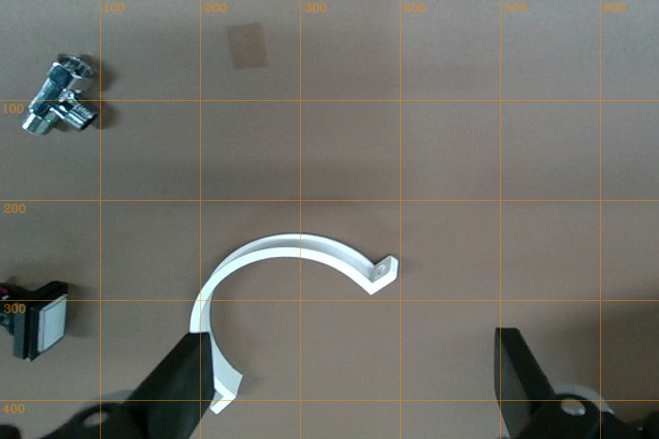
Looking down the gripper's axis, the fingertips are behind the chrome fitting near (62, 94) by 0.16 m.
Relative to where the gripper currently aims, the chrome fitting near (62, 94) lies 0.21 m to the left and 0.09 m up.
